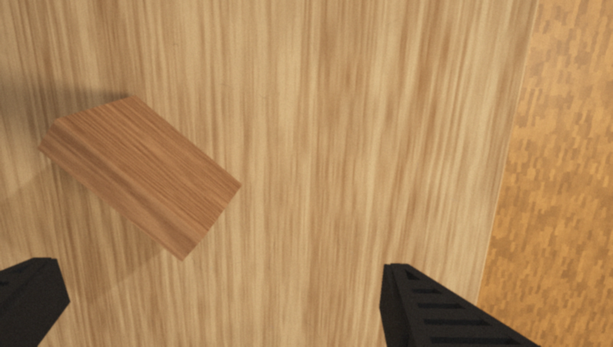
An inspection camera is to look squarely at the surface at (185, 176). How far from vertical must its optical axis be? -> 90°
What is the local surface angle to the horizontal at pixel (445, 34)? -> 0°
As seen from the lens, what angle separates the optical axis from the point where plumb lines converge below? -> 20°
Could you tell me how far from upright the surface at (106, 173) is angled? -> 90°
